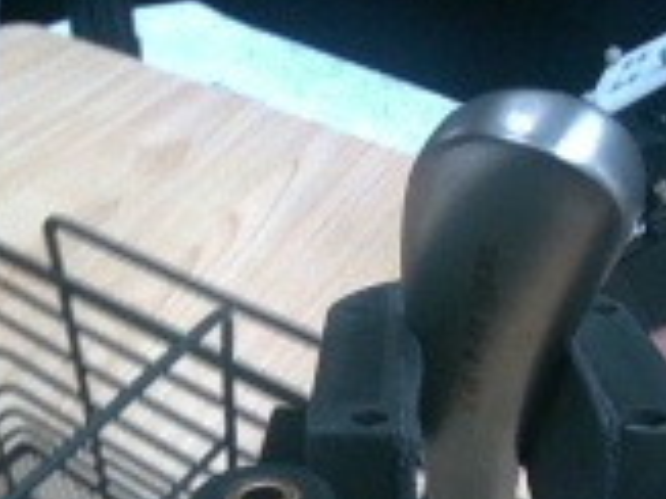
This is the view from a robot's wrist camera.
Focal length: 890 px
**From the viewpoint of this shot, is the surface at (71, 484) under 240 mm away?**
No.

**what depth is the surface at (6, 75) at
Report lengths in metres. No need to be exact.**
0.57

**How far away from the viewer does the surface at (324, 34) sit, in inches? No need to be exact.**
60

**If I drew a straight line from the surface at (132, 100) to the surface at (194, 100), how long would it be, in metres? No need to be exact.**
0.04

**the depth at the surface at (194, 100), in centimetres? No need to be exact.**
56

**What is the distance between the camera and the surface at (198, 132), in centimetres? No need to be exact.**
53

